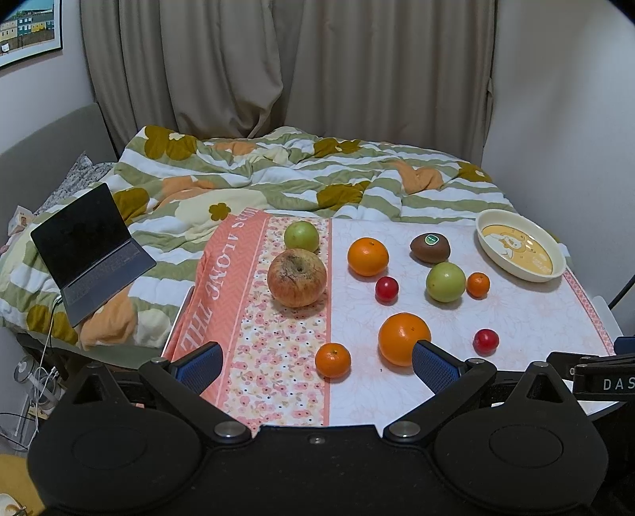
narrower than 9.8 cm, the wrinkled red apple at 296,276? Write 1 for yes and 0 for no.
1
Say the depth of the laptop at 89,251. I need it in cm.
69.1 cm or so.
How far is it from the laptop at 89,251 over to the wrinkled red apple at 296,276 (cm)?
I get 75.3 cm.
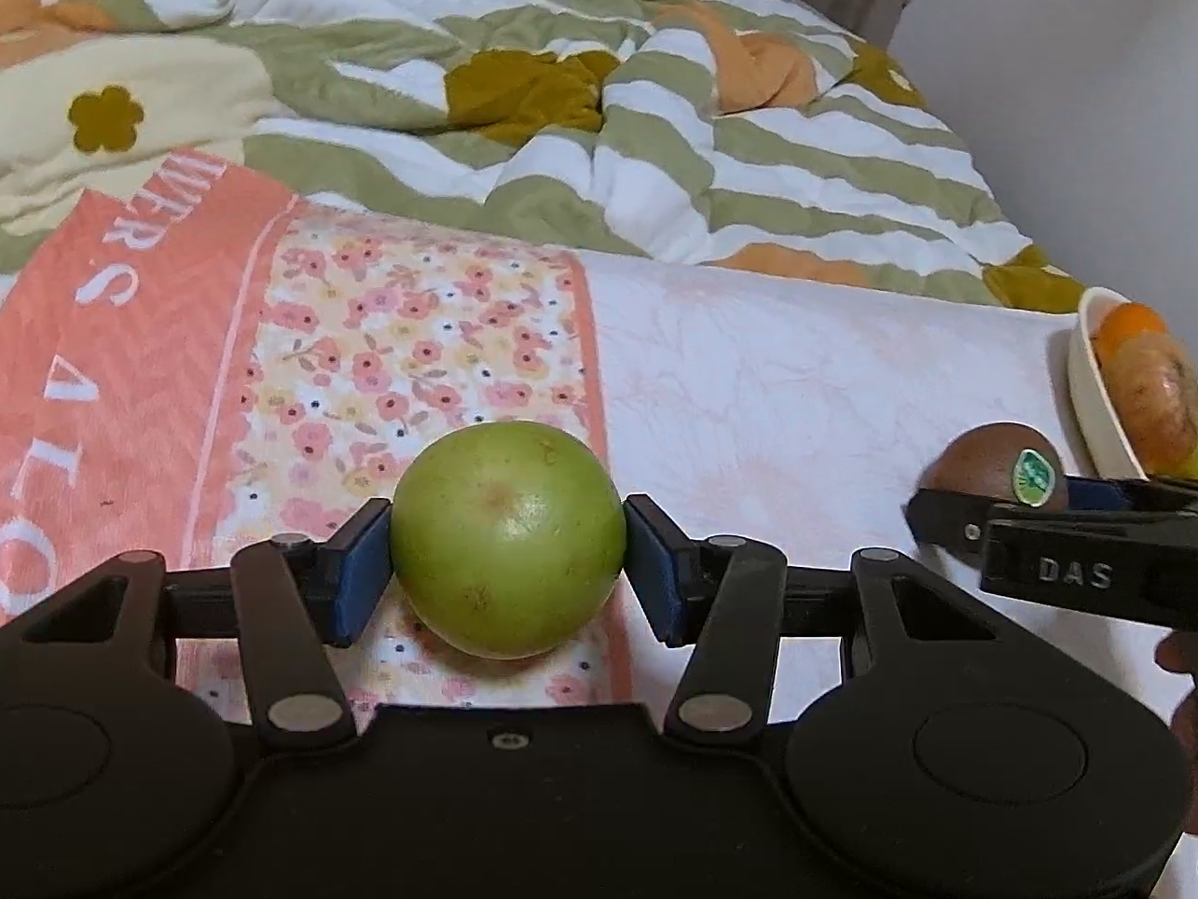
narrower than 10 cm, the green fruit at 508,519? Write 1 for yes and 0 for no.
1
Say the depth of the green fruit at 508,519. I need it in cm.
12.4 cm or so.
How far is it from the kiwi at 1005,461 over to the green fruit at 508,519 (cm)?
I get 18.6 cm.
